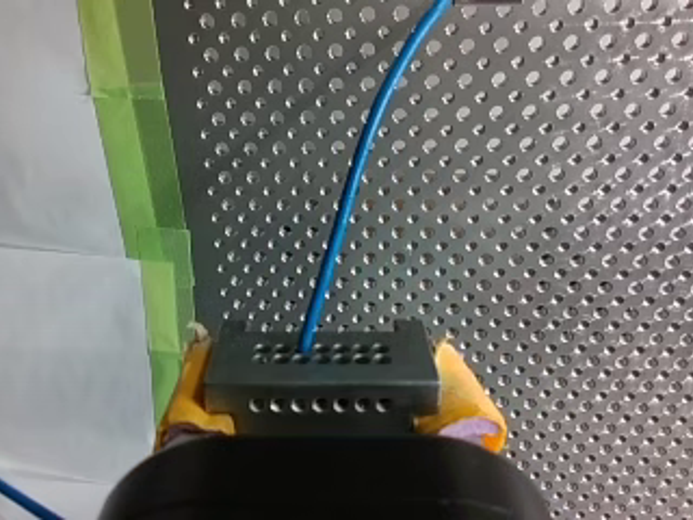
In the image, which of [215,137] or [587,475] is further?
[587,475]

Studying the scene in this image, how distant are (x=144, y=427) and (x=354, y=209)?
0.909ft

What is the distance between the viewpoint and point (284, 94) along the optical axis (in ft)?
1.390

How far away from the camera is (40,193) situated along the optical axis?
1.547 ft

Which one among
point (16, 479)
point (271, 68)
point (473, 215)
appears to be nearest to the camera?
point (271, 68)

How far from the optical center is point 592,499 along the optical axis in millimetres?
540

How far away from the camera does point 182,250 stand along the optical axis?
0.477m

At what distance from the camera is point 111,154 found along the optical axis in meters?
0.452

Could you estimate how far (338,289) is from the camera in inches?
18.91

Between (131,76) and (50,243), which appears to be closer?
(131,76)

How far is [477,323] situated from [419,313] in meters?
0.043

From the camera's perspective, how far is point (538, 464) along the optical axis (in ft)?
1.741

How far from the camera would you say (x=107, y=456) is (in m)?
0.578

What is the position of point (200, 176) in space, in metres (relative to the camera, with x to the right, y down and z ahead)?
(-0.102, -0.058, 0.453)

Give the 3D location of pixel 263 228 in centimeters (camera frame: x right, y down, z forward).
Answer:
(-6.0, -2.3, 46.5)

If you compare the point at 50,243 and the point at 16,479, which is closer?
the point at 50,243

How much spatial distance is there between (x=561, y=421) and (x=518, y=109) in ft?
0.804

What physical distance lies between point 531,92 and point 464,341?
0.183 m

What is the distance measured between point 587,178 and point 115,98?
1.034 feet

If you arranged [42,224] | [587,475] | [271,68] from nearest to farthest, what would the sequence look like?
[271,68]
[42,224]
[587,475]

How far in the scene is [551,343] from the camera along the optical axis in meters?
0.483

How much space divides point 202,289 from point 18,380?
0.210m

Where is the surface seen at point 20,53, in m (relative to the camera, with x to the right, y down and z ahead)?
(-0.217, -0.138, 0.429)
